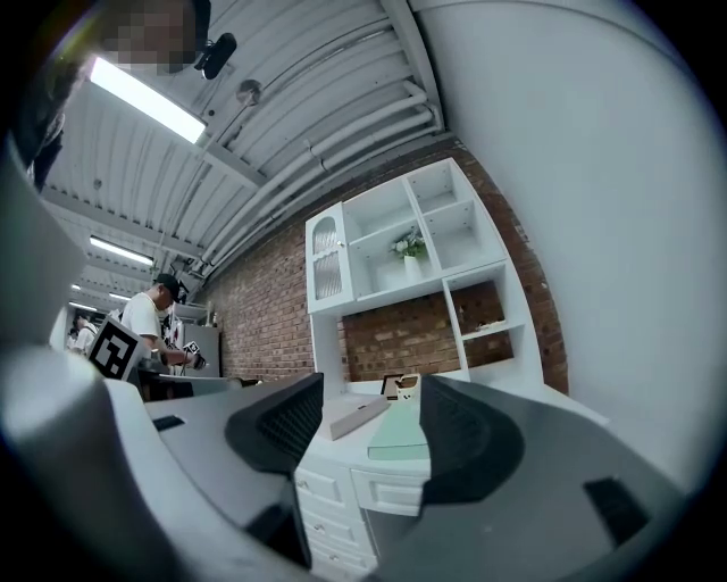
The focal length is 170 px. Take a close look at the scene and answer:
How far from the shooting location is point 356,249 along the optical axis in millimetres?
956

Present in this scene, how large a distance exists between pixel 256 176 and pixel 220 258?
1.516 meters

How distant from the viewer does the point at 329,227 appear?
39.50 inches

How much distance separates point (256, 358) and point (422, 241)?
185.7 centimetres

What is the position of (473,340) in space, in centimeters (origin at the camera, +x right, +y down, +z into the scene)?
(56.3, 25.8, 81.3)

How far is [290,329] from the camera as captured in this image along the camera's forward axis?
4.542ft

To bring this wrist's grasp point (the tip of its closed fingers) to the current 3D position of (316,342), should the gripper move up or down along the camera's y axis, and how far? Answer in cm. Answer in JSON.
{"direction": "down", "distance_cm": 22.1}

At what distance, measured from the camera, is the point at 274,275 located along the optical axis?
1.657 metres

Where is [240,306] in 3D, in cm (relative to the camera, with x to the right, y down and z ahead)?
(-161.4, 18.1, 188.6)

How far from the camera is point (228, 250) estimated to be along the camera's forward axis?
2057 millimetres

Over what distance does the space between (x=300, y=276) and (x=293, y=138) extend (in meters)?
1.302

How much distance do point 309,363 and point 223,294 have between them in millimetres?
2146

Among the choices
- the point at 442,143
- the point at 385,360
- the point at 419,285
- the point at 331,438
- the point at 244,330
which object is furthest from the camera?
the point at 244,330

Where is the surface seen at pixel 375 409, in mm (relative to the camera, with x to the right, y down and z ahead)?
(32, 473, 611)

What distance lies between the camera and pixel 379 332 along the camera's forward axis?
41.32 inches

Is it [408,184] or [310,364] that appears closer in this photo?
[408,184]

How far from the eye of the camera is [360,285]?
2.973ft

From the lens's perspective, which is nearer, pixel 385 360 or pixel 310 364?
pixel 385 360

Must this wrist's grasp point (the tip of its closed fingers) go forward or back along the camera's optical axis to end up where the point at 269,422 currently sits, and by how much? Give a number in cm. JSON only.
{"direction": "back", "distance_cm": 5.7}

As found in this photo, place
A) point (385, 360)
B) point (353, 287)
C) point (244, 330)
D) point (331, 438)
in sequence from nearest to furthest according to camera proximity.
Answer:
point (331, 438)
point (353, 287)
point (385, 360)
point (244, 330)

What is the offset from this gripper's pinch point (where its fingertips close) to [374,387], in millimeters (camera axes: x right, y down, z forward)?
(46, 491, 803)

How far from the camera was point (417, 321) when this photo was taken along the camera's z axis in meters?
0.966

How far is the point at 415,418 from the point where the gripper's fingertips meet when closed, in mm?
495

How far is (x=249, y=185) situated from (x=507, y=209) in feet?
7.158

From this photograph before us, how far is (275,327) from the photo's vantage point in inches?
58.15

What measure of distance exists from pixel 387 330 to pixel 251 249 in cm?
218.1

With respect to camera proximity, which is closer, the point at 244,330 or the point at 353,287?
the point at 353,287
